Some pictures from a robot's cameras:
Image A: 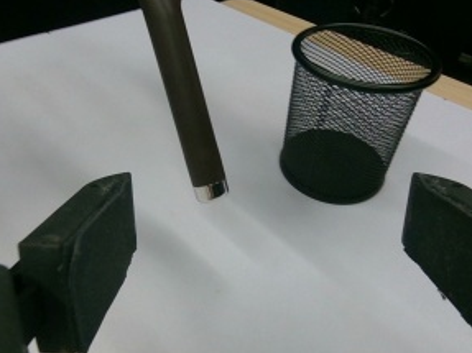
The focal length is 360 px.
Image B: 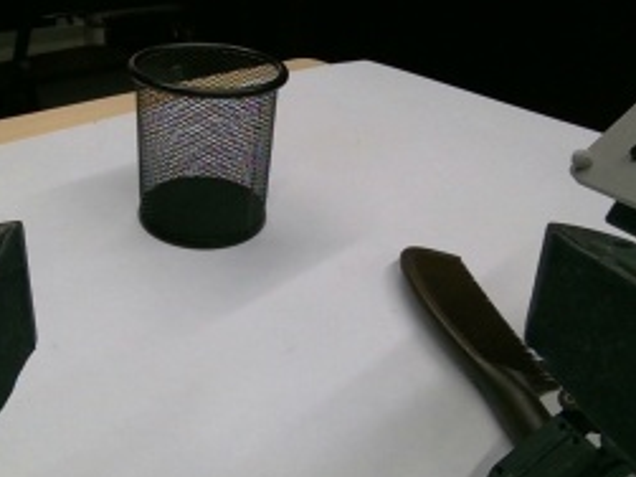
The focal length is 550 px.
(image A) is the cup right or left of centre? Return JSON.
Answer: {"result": "right"}
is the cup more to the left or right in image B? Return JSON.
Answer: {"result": "left"}
